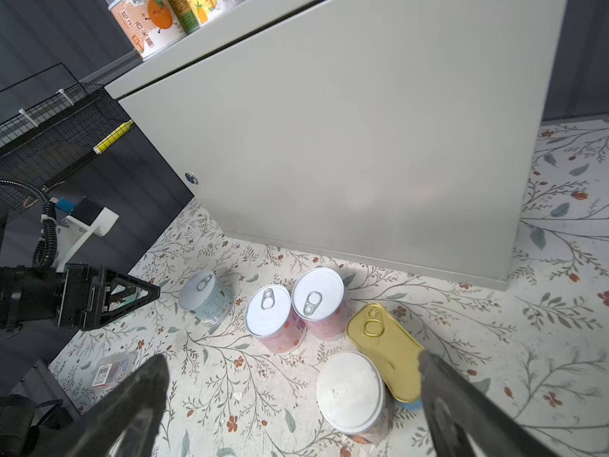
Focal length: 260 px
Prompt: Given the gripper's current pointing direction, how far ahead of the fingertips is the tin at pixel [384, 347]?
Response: around 0.132 meters

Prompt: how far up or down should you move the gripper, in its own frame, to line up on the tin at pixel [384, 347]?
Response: 0.156 meters down

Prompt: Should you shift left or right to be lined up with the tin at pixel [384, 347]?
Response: right

